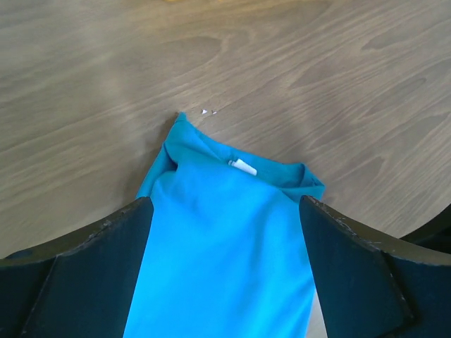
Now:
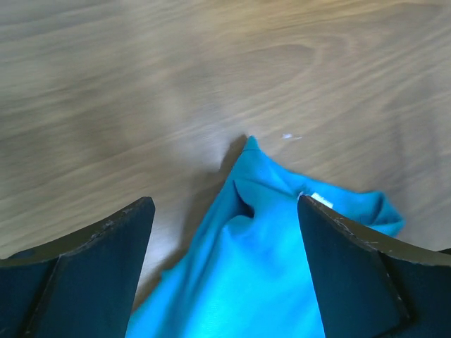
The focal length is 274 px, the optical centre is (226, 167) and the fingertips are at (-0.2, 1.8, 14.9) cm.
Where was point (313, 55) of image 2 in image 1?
[220, 45]
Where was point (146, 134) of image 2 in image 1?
[81, 113]
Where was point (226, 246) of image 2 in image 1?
[157, 202]
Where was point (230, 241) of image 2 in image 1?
[160, 197]
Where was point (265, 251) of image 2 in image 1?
[198, 208]
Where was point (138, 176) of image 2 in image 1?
[76, 148]
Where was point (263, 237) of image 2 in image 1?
[195, 196]
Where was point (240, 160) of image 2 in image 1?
[172, 131]
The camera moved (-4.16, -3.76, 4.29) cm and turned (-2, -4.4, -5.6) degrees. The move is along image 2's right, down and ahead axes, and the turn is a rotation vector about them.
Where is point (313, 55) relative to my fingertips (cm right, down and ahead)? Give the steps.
Same point in image 1: (220, 45)
Lens distortion: small
With the camera's turn undone = (220, 45) rotated by (2, 4.4, 5.6) degrees = (254, 34)
Shift in x = 254 - 313 = -59 px
Pixels from centre = 254 - 226 = 28 px
Depth = (focal length × move right - pixels from centre × move ahead) / shift = (274 × (-4.16) - 28 × 4.29) / (-59) = (-1139.84 - 120.12) / (-59) = -1259.96 / (-59) = 21.4 cm
Right of the camera = (x - centre x) × depth / focal length = (313 - 226) × 21.4 / 274 = 6.8 cm
Down from the camera = (y - centre y) × depth / focal length = (55 - 167) × 21.4 / 274 = -8.7 cm
From the fingertips = (right, down, depth) - fingertips = (6.8, -8.7, 21.4) - (-0.2, 1.8, 14.9) = (7.0, -10.5, 6.5) cm
Between the fingers? no
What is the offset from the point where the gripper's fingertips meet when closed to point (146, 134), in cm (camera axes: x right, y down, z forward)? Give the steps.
Same point in image 1: (81, 113)
Lens distortion: small
With the camera's turn undone = (81, 113) rotated by (2, 4.4, 5.6) degrees = (112, 93)
Shift in y = 93 - 134 = -41 px
Pixels from centre = 93 - 167 = -74 px
Depth = (focal length × move down - pixels from centre × move ahead) / shift = (274 × (-3.76) - (-74) × 4.29) / (-41) = (-1030.24 - (-317.46)) / (-41) = -712.78 / (-41) = 17.4 cm
Right of the camera = (x - centre x) × depth / focal length = (146 - 226) × 17.4 / 274 = -5.1 cm
Down from the camera = (y - centre y) × depth / focal length = (134 - 167) × 17.4 / 274 = -2.1 cm
From the fingertips = (right, down, depth) - fingertips = (-5.1, -2.1, 17.4) - (-0.2, 1.8, 14.9) = (-4.9, -3.9, 2.5) cm
Between the fingers? no
